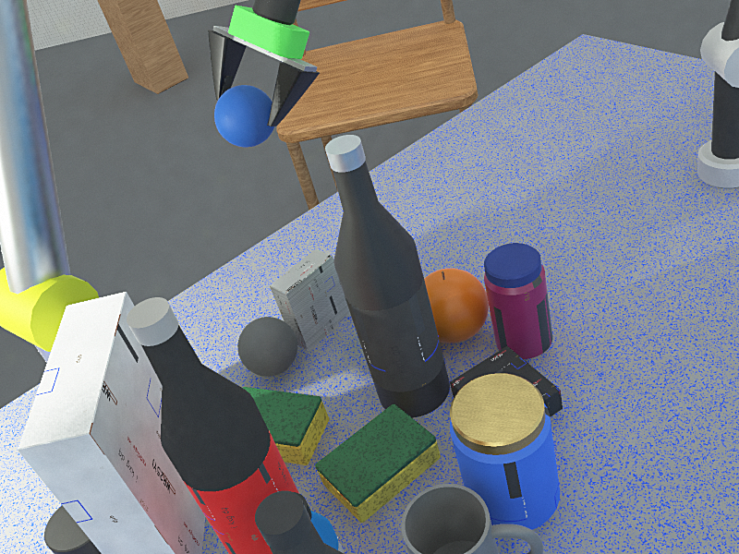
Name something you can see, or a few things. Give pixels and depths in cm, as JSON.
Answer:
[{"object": "sponge", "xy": [378, 462], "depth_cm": 73.2}, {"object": "ball", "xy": [267, 346], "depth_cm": 85.5}]

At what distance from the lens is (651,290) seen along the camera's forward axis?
2.835ft

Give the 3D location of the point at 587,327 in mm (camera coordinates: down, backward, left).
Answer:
(54, -844, -232)

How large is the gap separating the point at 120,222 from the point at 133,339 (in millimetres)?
1905

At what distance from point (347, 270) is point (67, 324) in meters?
0.246

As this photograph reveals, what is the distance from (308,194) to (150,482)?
119.3 cm

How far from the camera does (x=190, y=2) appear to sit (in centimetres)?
386.4

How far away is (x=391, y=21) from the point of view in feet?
10.612

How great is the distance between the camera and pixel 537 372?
0.774 m

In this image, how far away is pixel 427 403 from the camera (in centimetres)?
79.5

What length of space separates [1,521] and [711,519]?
0.689m

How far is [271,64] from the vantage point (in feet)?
10.451

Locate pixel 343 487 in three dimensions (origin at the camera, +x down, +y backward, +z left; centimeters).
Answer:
(19.1, -71.9, 2.4)

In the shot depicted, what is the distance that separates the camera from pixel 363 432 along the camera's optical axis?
763mm

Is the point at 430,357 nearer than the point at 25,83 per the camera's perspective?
No

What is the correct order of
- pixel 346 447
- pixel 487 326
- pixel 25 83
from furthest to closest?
pixel 487 326 > pixel 346 447 > pixel 25 83

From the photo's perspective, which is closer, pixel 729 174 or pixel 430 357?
pixel 430 357

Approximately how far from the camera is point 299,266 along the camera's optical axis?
35.11 inches
